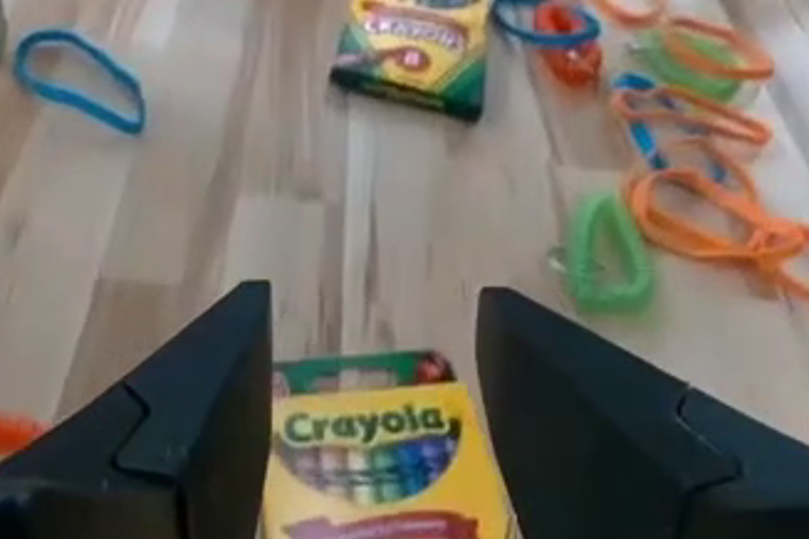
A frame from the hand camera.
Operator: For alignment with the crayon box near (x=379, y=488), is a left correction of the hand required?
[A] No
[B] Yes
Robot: A
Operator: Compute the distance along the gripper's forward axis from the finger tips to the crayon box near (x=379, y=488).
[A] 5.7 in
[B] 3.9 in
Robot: B
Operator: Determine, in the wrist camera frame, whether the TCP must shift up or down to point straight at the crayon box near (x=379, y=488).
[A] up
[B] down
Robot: B
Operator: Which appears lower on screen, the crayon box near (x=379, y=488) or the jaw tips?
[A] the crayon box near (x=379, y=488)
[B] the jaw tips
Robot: A
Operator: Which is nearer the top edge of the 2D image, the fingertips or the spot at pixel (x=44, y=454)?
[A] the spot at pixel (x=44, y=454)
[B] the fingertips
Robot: B
